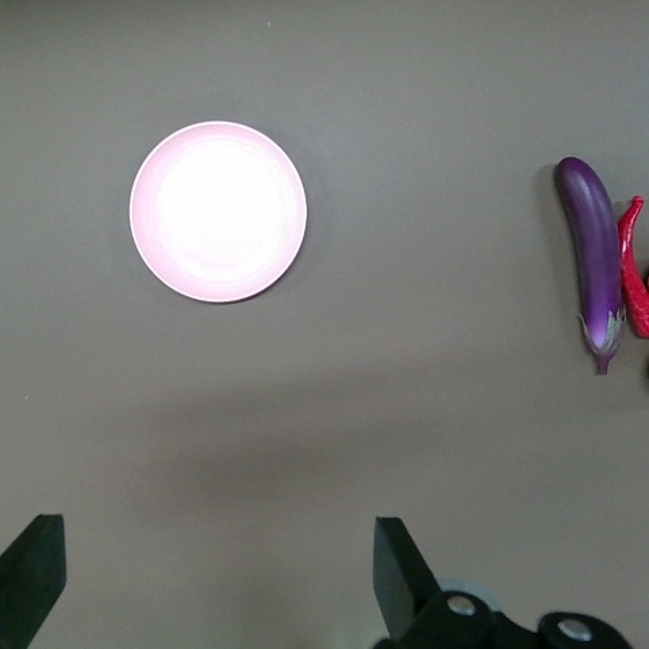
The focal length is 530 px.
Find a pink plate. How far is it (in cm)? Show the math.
Pixel: (218, 206)
Edge pixels: (155, 149), (280, 274)
Span in pixels = sqrt((280 - 155)^2 + (274 - 149)^2) = 177 px
Physical span ≈ 19.7 cm
Distance = focal length * physical span / span in pixels = 530 * 19.7 / 177 = 59.0 cm
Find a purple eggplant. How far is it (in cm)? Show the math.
Pixel: (582, 192)
Edge pixels: (577, 158), (614, 354)
Span in pixels = sqrt((614 - 577)^2 + (354 - 158)^2) = 199 px
Physical span ≈ 22.3 cm
Distance = focal length * physical span / span in pixels = 530 * 22.3 / 199 = 59.4 cm
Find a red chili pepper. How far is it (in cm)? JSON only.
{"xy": [648, 321], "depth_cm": 57.5}
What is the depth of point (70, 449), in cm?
65.0
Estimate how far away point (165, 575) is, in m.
0.668
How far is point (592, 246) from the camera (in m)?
0.562
